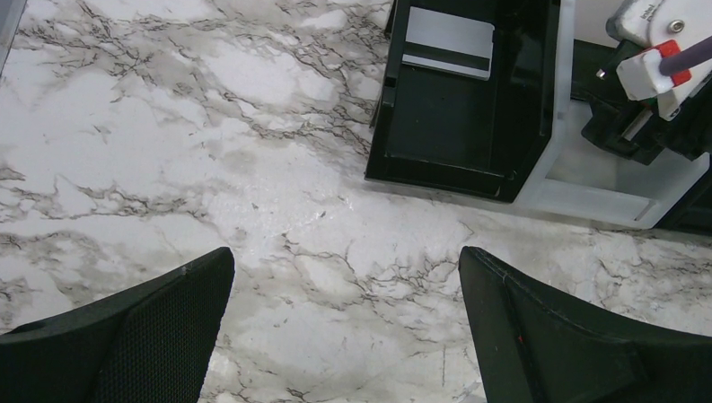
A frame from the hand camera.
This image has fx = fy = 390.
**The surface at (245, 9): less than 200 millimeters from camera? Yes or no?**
no

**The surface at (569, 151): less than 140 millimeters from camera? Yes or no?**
no

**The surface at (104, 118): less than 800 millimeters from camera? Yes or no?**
yes

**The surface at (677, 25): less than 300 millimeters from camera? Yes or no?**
yes

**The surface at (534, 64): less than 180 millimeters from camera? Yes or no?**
no

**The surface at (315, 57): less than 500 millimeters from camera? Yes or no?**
yes

